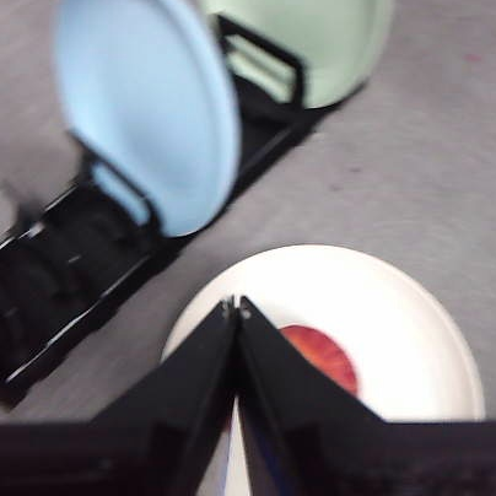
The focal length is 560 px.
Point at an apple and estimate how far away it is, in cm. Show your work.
Location: (327, 355)
Edge pixels: (292, 325), (359, 382)
Apparent span = sqrt((359 - 292)**2 + (382 - 325)**2) = 88 px
True span ~ 5.1 cm
Distance = focal length * true span / apparent span = 560 * 5.1 / 88 = 32.5 cm
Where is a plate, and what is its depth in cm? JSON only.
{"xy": [398, 325], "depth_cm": 37.8}
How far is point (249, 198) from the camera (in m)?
0.474
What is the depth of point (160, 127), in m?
0.429
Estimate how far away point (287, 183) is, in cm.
47.6
